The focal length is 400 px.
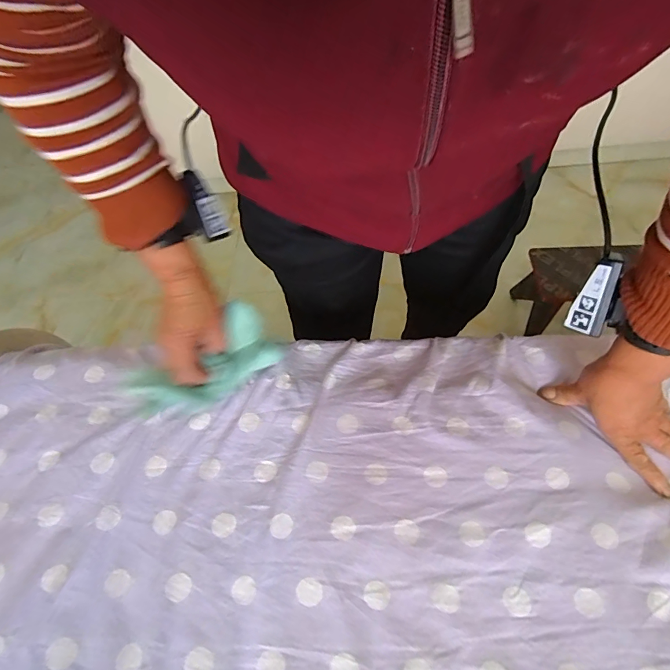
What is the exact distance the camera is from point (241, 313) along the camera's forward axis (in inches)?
17.26

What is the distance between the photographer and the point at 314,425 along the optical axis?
16.09 inches

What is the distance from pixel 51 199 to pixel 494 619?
1948 mm

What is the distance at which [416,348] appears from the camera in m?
0.475

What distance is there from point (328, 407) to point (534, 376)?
0.237m

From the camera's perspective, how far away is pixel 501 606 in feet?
1.078

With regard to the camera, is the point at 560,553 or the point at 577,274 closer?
the point at 560,553

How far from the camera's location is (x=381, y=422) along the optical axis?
415mm

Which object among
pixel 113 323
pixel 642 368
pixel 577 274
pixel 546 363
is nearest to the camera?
pixel 642 368

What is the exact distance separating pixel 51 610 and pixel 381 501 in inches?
11.51

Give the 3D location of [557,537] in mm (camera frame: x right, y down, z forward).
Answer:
(196, 178, 349)

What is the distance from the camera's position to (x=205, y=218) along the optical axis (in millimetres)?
391

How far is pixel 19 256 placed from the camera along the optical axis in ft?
4.524

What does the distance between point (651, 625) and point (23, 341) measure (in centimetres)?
73.9

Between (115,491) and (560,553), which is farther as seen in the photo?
(115,491)

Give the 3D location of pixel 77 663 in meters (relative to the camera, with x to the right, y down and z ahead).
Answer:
(-0.204, 0.261, 0.319)

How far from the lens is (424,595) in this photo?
0.334 metres

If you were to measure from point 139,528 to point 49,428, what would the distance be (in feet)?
0.504

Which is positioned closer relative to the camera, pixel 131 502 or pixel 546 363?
pixel 131 502

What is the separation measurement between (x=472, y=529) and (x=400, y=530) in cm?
6.5

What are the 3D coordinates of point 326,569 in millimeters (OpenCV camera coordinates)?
(-7, 204, 347)

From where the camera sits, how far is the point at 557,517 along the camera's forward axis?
358mm

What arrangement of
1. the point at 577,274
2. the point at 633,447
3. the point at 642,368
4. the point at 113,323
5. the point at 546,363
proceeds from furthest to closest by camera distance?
the point at 113,323, the point at 577,274, the point at 546,363, the point at 633,447, the point at 642,368
